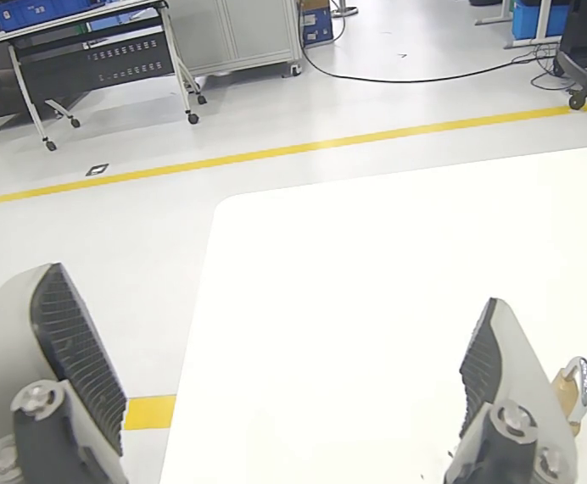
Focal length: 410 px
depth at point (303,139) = 7.7 ft.
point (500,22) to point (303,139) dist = 8.0 ft.
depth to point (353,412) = 1.0 ft.
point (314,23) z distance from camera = 13.4 ft.
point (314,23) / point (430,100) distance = 6.9 ft.
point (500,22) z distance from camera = 11.6 ft.
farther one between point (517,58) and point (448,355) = Point (517,58).
